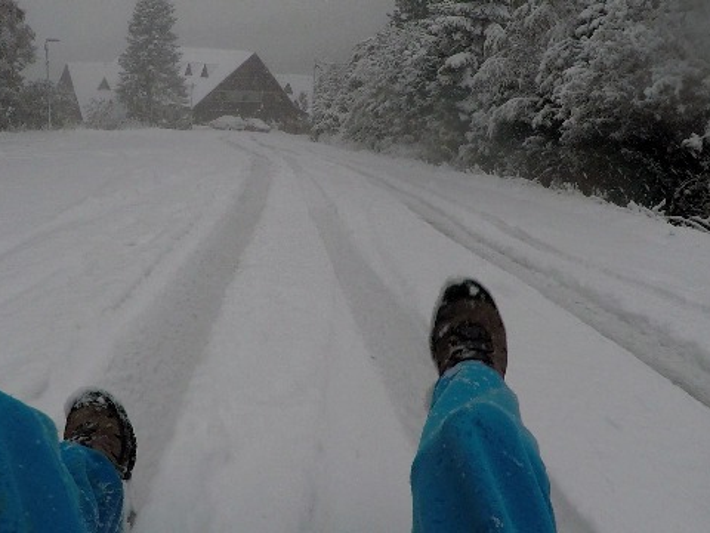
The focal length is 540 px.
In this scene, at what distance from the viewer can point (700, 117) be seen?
25.2ft

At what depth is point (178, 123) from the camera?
4048cm

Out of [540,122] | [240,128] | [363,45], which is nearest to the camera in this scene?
[540,122]

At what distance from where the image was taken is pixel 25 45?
25457mm

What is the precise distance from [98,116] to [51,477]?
45.6 m

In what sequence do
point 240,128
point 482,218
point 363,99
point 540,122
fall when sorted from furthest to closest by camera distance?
point 240,128
point 363,99
point 540,122
point 482,218

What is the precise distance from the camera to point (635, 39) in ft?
25.2

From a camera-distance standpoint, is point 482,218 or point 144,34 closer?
point 482,218

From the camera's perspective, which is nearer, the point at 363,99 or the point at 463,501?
the point at 463,501

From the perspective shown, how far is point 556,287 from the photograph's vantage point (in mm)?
4207

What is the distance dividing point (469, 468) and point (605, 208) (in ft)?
24.5

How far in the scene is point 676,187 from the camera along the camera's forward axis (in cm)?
842

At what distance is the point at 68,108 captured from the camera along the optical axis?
3157cm

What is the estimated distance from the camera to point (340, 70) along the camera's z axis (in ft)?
110

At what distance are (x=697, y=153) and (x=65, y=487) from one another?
8.63m

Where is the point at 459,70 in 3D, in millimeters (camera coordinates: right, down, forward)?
(2690, -5110, 14372)

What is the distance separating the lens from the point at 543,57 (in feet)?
31.6

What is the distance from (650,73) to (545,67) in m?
2.07

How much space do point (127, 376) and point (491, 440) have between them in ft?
5.86

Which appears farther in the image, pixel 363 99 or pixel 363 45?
pixel 363 45

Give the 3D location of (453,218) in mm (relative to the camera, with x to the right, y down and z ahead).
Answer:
(1162, -576, 6582)

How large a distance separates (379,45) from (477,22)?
9.12m

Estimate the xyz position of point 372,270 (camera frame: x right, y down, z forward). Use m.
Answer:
(0.13, 0.03, 4.23)
